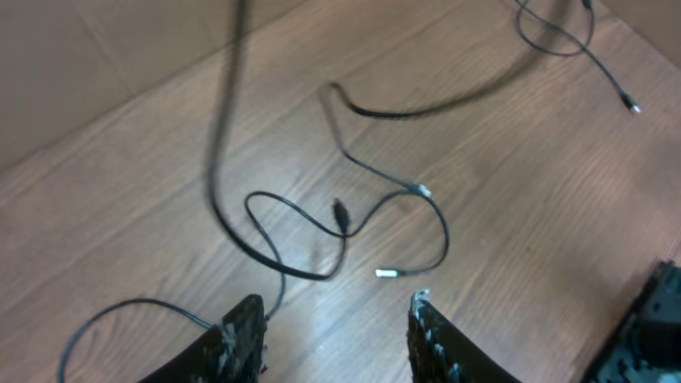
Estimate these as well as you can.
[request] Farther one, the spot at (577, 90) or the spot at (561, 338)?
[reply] the spot at (577, 90)
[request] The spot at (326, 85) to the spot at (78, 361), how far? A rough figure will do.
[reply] 51 cm
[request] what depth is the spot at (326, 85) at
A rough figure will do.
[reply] 58 cm
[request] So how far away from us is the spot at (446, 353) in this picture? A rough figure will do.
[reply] 7 cm
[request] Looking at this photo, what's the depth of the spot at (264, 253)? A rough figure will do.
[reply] 48 cm
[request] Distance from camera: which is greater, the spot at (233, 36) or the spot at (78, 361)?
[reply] the spot at (233, 36)
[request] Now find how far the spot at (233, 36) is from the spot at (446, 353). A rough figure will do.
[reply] 62 cm
